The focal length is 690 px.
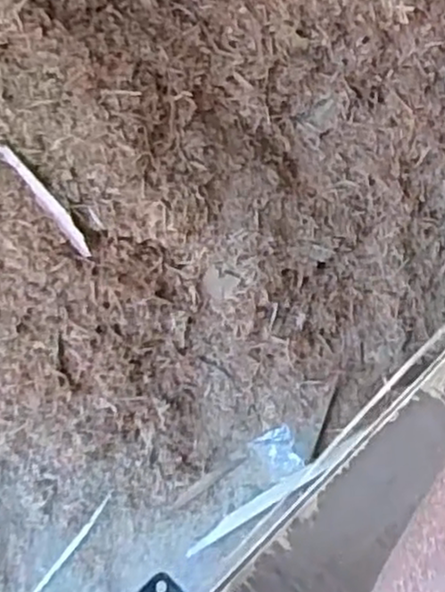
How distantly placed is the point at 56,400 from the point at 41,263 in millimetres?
189

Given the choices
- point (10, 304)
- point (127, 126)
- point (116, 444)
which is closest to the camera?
point (127, 126)

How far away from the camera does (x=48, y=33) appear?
28.06 inches

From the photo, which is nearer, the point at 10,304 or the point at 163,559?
the point at 10,304

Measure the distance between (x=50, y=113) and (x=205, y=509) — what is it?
1.735 feet

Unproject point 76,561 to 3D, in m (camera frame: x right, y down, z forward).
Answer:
(-0.176, 0.329, 0.955)

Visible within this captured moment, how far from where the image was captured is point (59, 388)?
2.952 feet

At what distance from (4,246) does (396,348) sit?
0.49 metres

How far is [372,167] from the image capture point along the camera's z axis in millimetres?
839

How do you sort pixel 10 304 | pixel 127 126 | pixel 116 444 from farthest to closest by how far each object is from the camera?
pixel 116 444, pixel 10 304, pixel 127 126

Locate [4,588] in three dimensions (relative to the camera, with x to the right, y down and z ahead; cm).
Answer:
(-26.1, 35.7, 95.8)

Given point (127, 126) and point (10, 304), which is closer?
point (127, 126)

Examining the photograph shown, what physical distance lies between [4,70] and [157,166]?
18.1cm

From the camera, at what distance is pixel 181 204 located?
787 millimetres

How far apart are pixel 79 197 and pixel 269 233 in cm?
21.7

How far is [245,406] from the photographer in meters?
0.93

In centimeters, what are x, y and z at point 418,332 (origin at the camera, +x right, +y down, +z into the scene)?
(26.4, 4.8, 90.5)

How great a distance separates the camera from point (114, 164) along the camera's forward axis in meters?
0.77

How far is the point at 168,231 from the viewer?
801 mm

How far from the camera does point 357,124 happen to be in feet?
2.71

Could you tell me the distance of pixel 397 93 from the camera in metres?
0.82

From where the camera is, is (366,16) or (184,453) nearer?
(366,16)

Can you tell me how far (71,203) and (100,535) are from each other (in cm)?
43.6
